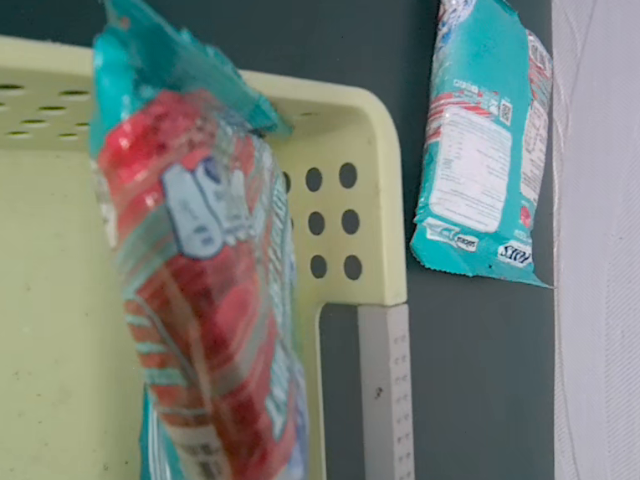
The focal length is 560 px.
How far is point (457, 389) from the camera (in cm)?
38.1
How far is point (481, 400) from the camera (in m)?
0.400
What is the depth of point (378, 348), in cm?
20.9
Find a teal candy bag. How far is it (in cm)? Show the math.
Pixel: (492, 61)
Edge pixels: (477, 275), (508, 5)
Apparent size = √((508 − 477)² + (275 − 5)²) = 272 px
True size ≈ 16.1 cm
Distance from the camera = focal length × true size ÷ apparent size = 560 × 16.1 ÷ 272 = 33.1 cm
